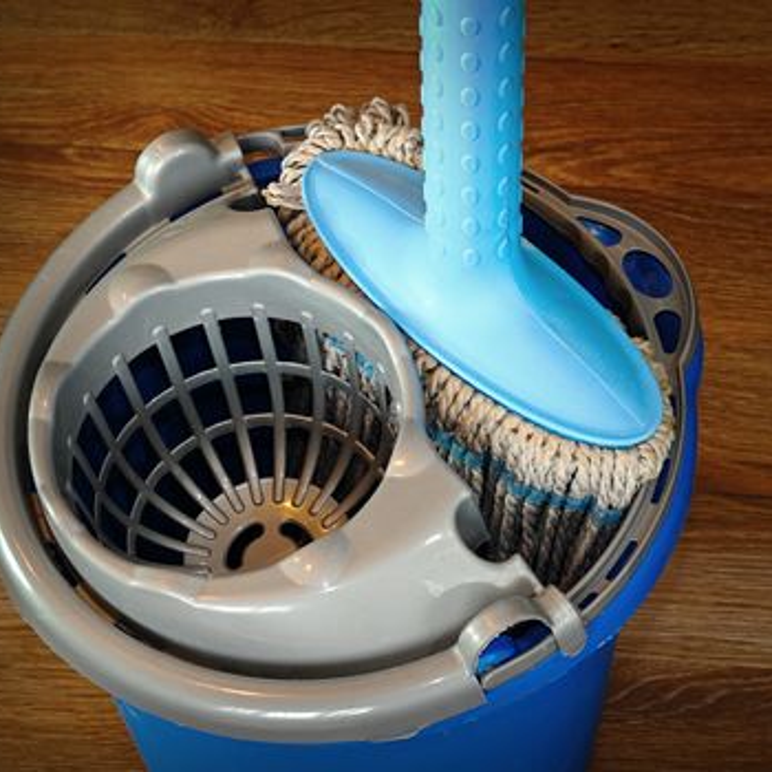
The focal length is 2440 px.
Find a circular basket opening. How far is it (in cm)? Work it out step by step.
Position in the image: (223, 442)
Edge pixels: (60, 473), (391, 411)
Size in the image = √((391 - 60)² + (473 - 411)²) = 337 px
Actual size ≈ 14.6 cm
Distance = focal length · actual size / size in the image = 2440 · 14.6 / 337 = 105.7 cm
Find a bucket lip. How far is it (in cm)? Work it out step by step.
Position in the image: (71, 614)
Edge pixels: (51, 256), (290, 740)
Size in the image = √((290 - 51)² + (740 - 256)²) = 540 px
Actual size ≈ 20.5 cm
Distance = focal length · actual size / size in the image = 2440 · 20.5 / 540 = 92.6 cm
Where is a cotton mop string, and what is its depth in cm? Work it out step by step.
Position in the image: (468, 422)
Edge pixels: (309, 126), (596, 554)
Size in the image = √((596 - 309)² + (554 - 126)²) = 515 px
Actual size ≈ 20.9 cm
Distance = focal length · actual size / size in the image = 2440 · 20.9 / 515 = 99.0 cm
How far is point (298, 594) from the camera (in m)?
0.923
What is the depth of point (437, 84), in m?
0.903
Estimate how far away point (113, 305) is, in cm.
99.5
